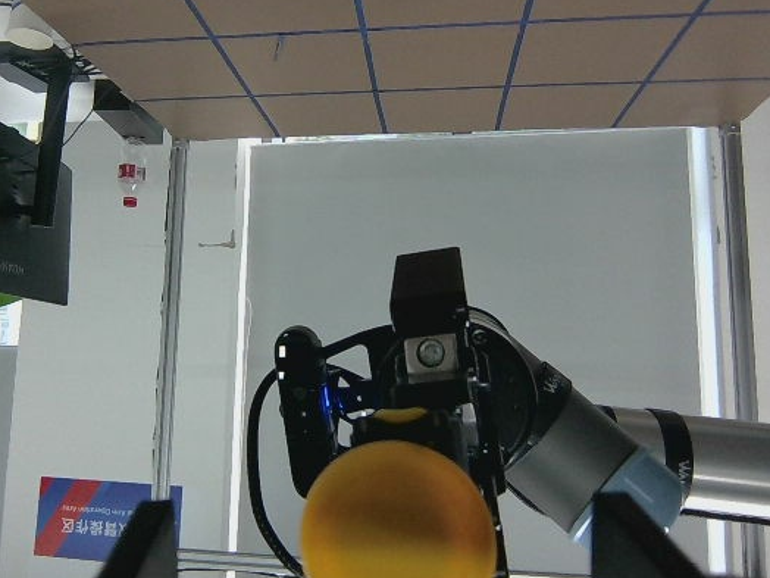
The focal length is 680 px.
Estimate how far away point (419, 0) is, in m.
0.961
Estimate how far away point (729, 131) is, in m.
1.391
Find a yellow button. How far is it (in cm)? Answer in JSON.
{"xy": [396, 530], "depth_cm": 21.7}
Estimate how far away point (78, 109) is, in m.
1.477
